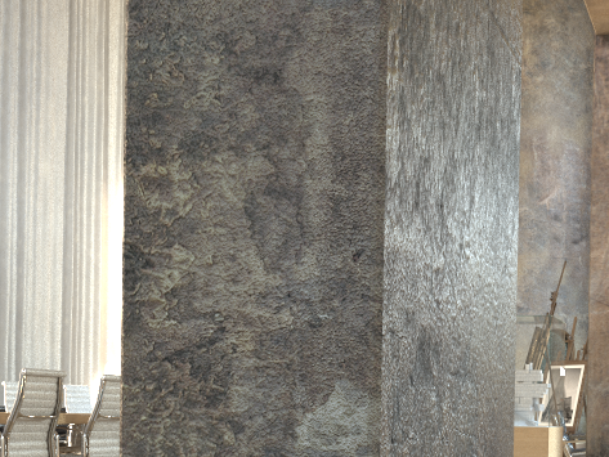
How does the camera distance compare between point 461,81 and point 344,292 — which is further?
point 461,81

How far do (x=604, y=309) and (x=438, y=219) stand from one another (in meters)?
7.39

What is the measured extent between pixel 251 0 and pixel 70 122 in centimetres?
1516

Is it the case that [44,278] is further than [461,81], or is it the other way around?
[44,278]

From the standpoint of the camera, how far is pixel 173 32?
1896mm

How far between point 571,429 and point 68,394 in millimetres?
6700

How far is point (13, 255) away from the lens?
1512cm

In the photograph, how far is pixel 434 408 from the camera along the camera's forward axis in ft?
6.50

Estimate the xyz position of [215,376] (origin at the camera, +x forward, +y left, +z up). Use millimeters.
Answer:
(1776, 140, -232)

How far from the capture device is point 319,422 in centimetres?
170

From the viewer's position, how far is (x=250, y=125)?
71.7 inches

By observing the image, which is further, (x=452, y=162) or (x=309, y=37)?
(x=452, y=162)

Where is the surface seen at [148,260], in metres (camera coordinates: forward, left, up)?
(1.85, 0.25, -0.05)

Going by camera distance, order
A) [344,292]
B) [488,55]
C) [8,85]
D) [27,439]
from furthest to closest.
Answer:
[8,85] > [27,439] > [488,55] > [344,292]

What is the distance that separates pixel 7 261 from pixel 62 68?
10.4 ft

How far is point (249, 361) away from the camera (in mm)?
1759

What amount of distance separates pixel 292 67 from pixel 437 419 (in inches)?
26.0

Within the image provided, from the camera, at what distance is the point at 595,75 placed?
9417 millimetres

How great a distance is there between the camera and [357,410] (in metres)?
1.68

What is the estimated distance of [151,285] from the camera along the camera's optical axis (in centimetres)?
184

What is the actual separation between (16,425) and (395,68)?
5.13 metres

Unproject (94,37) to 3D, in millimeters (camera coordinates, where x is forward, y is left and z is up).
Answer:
(17408, 3087, 2742)

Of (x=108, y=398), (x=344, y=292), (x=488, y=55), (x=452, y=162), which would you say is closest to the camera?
(x=344, y=292)
